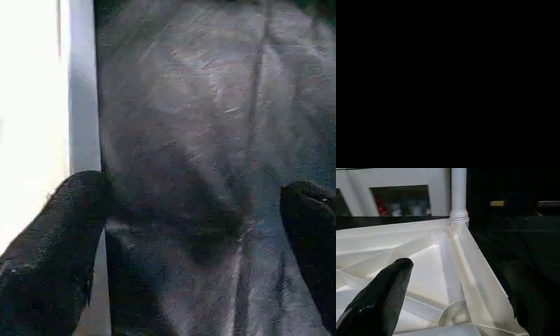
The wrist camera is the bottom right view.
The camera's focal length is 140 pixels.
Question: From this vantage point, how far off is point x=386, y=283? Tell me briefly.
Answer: From the lens, point x=386, y=283 is about 6.9 centimeters away.

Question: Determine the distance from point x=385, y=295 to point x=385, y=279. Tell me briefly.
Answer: A string stretched from point x=385, y=295 to point x=385, y=279 would measure 1.0 centimeters.

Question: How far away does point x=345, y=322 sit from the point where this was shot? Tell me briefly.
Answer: The range from the camera to point x=345, y=322 is 5.0 centimeters.

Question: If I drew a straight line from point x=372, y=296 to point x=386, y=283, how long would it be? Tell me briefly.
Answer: Measured point to point, point x=372, y=296 and point x=386, y=283 are 0.9 centimeters apart.

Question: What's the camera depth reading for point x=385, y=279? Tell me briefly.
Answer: Relative to the camera, point x=385, y=279 sits at a depth of 7.1 centimeters.

